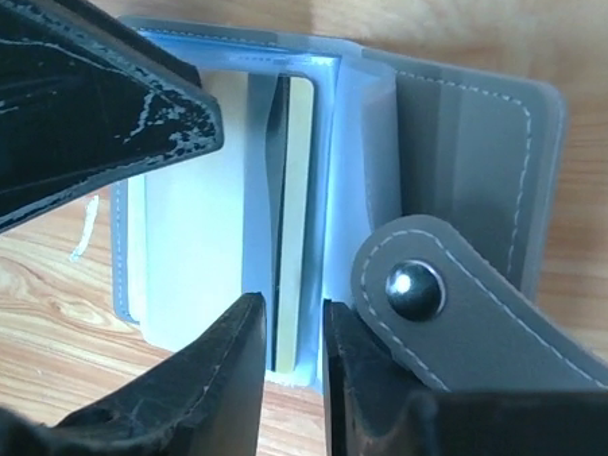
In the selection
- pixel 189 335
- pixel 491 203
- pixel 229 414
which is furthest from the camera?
pixel 189 335

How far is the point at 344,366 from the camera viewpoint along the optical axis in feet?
0.310

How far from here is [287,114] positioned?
0.148 metres

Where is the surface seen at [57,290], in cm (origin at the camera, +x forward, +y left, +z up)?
(23.9, 10.1, -2.6)

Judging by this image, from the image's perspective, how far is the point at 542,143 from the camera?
11.4 cm

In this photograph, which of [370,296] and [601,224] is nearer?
[370,296]

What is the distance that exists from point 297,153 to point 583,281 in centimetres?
7.7

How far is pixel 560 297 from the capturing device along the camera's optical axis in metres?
0.141

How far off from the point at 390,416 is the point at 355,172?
6.5 cm

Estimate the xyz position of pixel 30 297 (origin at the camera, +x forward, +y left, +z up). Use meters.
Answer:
(0.249, 0.117, -0.030)

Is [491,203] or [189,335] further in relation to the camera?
[189,335]

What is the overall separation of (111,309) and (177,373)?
0.144 m

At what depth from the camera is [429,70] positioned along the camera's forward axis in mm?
125

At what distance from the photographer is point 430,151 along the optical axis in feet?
0.400

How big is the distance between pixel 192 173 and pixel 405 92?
0.069m

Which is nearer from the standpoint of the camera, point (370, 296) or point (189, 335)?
point (370, 296)

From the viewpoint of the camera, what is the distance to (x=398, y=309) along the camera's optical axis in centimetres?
9.2

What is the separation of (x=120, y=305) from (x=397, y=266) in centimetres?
13.8

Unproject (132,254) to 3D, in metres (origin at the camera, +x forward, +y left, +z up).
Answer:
(0.188, 0.055, -0.009)

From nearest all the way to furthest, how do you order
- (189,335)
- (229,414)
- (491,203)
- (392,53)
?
(229,414) → (491,203) → (392,53) → (189,335)

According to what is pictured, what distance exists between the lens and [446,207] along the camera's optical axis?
0.392 feet

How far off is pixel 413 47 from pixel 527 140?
4.2 cm

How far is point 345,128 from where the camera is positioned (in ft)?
0.427
